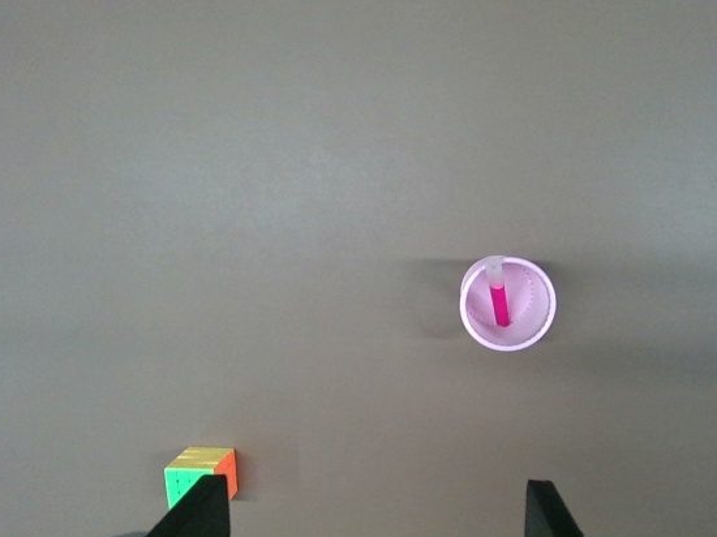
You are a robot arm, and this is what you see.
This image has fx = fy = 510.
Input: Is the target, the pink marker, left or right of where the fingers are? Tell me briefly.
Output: Measured against the claw, the pink marker lies right.
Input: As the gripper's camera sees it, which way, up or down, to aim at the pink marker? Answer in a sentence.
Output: Seen from the hand camera, aiming at the pink marker calls for a shift up.
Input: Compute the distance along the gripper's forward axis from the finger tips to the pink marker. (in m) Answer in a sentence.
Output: Moving straight along its axis, the tool tip reaches the level of the pink marker after 0.31 metres.
